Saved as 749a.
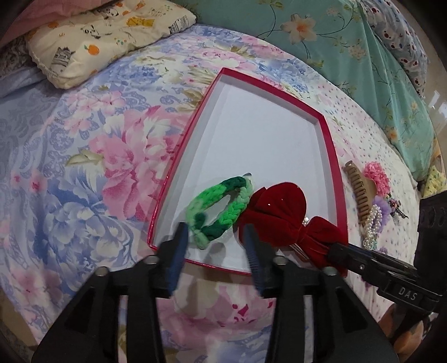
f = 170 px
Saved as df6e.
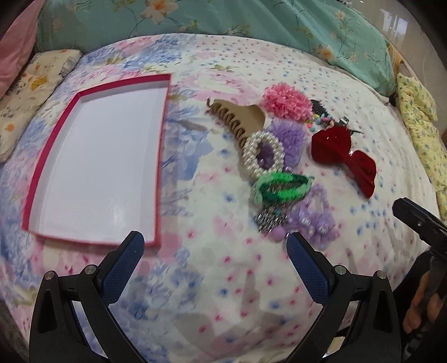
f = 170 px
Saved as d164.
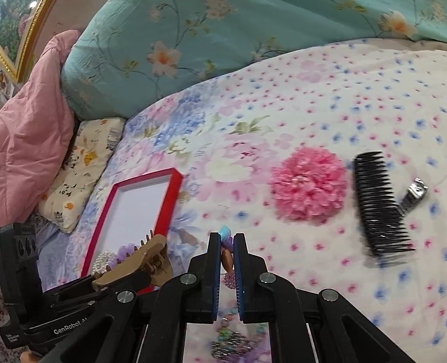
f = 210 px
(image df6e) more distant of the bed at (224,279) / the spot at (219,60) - the spot at (219,60)
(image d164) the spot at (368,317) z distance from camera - 11.2 centimetres
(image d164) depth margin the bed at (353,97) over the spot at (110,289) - 11.7 centimetres
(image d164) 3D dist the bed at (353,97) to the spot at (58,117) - 88.8 centimetres
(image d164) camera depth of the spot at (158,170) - 42.4 centimetres
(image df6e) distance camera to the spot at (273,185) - 19.4 centimetres
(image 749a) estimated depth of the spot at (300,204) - 16.3 centimetres
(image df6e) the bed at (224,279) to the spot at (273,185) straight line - 11.8 centimetres
